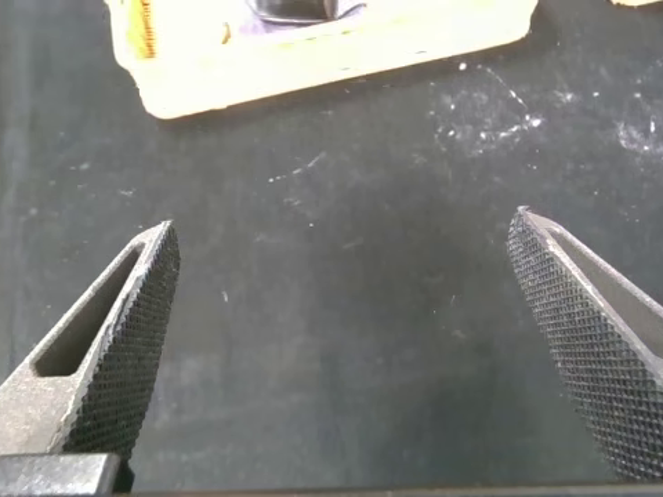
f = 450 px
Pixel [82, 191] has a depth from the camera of 40.2 cm.
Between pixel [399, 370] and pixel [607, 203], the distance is 22.8 cm.
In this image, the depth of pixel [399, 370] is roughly 33.4 cm.
